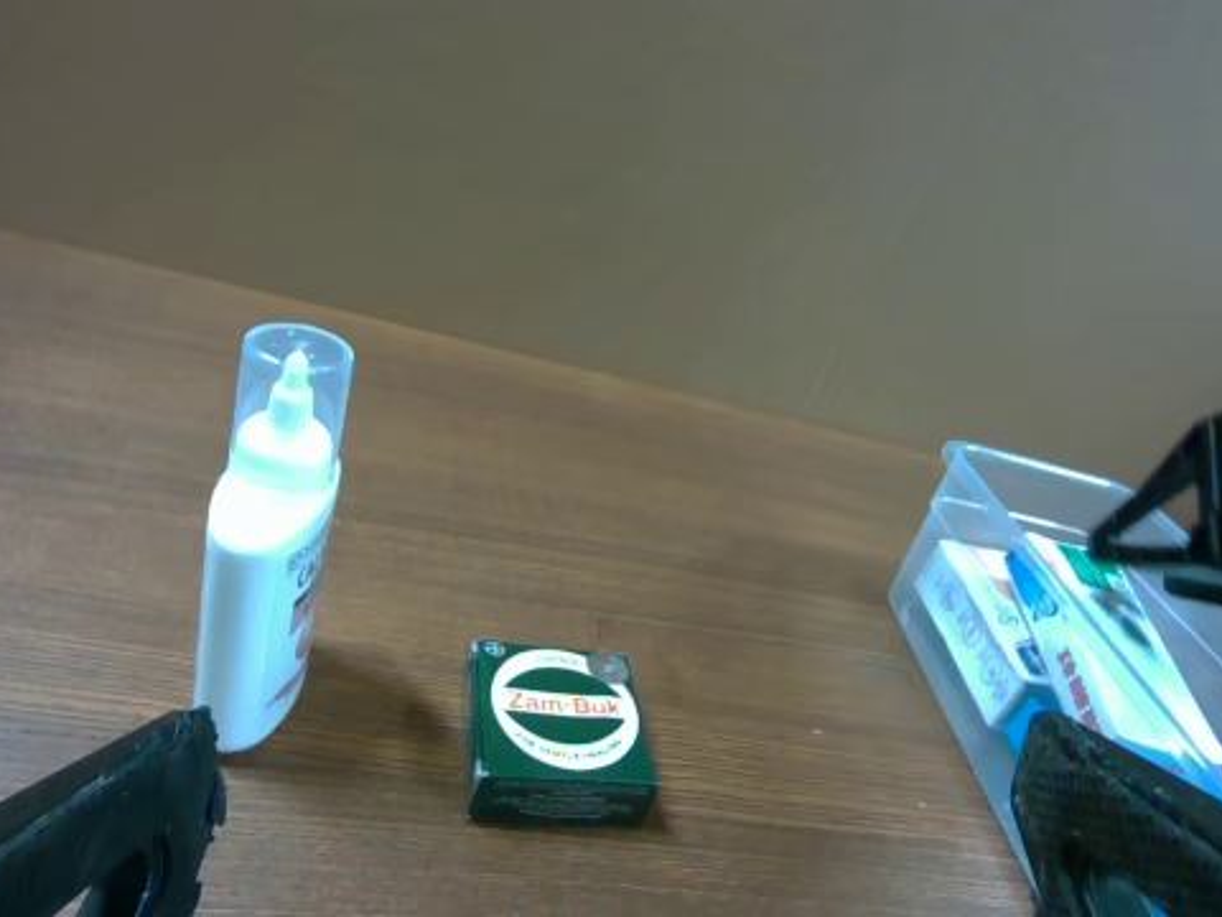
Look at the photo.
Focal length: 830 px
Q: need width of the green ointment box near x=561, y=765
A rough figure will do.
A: It measures about 6 centimeters.
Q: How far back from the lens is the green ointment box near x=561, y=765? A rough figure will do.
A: Looks like 28 centimeters.
